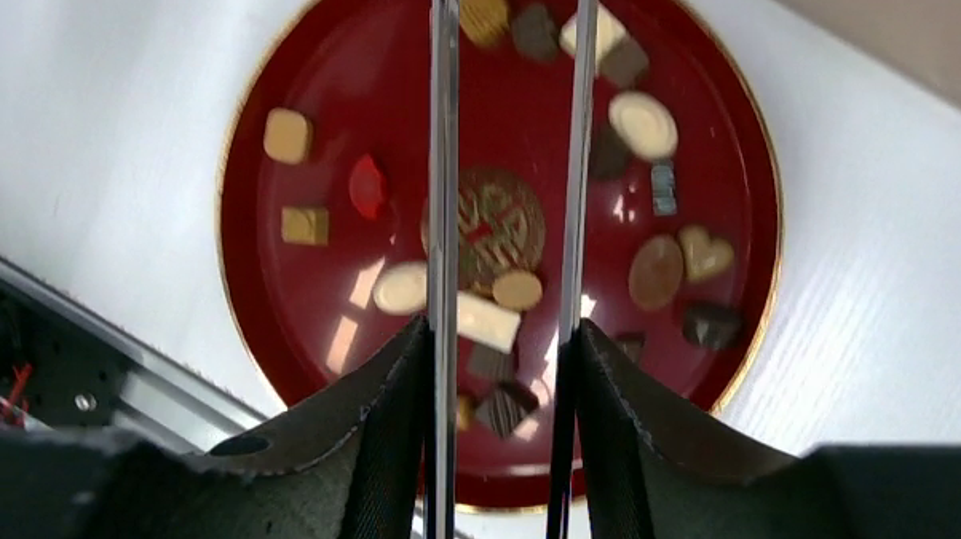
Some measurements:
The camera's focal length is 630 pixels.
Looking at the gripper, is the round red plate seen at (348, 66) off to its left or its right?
left
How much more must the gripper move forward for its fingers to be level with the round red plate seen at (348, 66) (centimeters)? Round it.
about 22 cm
